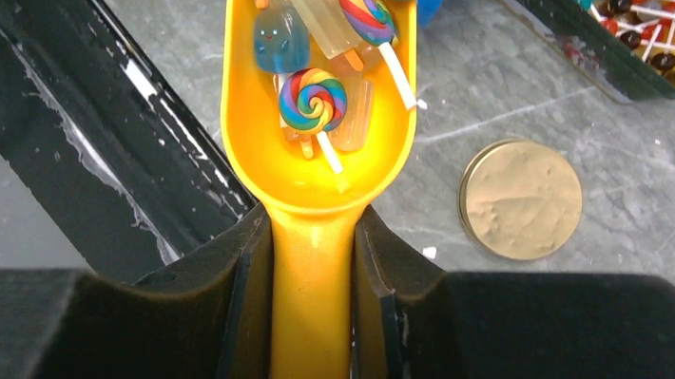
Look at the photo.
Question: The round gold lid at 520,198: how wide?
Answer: Just about 8.6 cm.

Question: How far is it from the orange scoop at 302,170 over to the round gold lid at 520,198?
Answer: Somewhere around 20.8 cm.

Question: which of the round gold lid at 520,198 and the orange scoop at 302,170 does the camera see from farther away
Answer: That would be the round gold lid.

